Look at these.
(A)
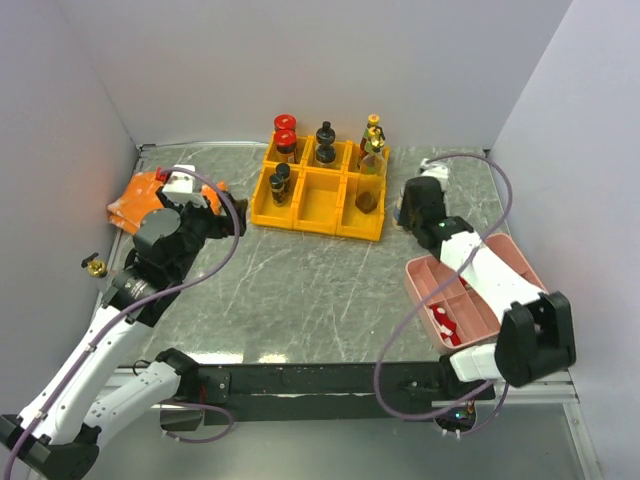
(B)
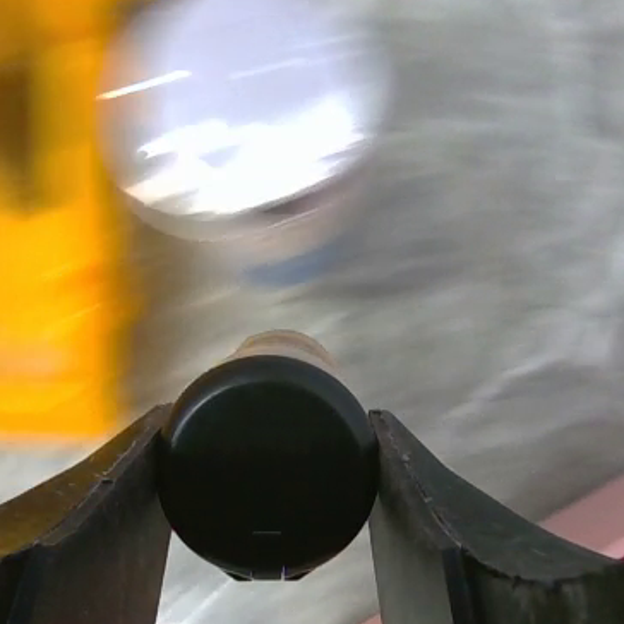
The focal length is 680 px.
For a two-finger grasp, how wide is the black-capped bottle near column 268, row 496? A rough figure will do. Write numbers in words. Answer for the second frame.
Forty-one millimetres.
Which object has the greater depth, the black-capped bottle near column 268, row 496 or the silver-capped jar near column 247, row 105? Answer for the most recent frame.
The silver-capped jar.
